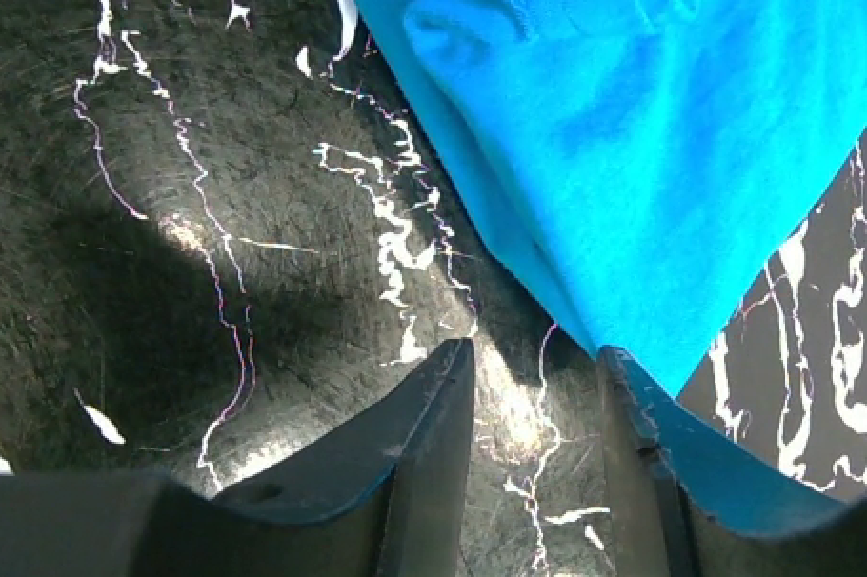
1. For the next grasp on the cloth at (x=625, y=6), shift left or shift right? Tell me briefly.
right
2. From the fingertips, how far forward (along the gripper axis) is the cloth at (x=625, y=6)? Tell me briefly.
5.9 cm from the fingertips.
